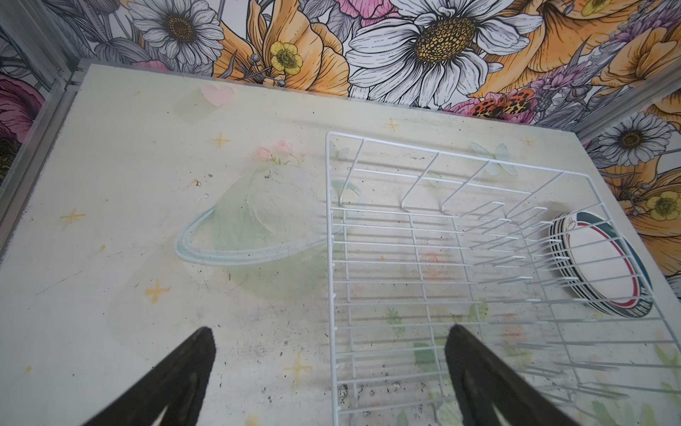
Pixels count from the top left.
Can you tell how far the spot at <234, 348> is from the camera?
around 10.7 in
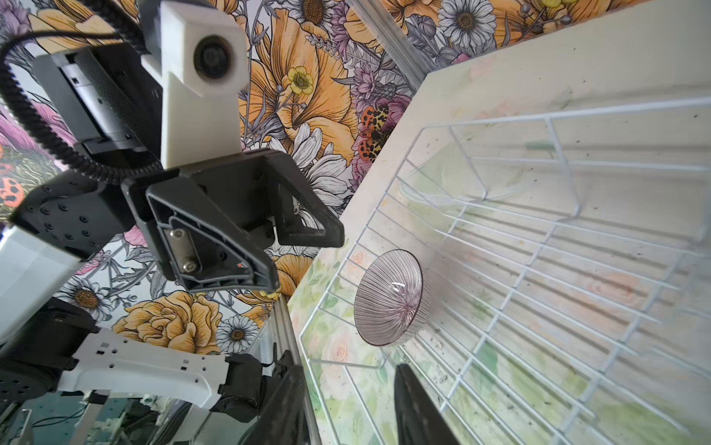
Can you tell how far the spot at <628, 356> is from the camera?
around 7.6 in
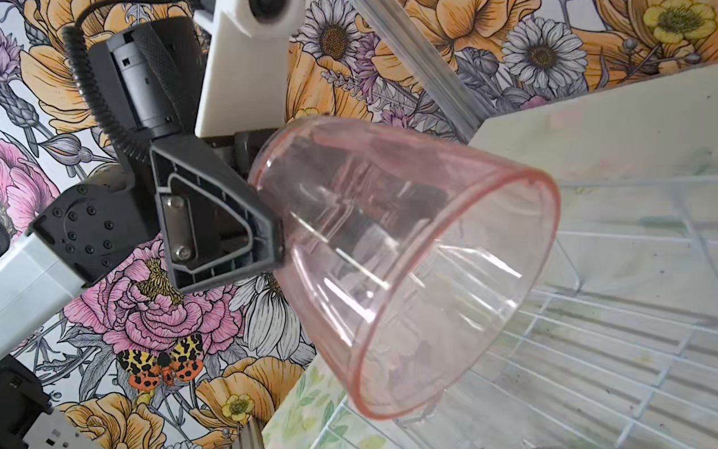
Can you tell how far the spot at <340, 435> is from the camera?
around 19.8 in
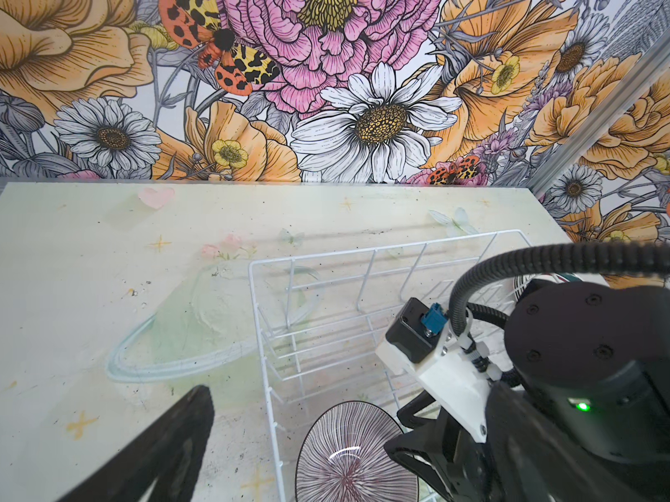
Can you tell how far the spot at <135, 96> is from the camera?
around 16.5 in
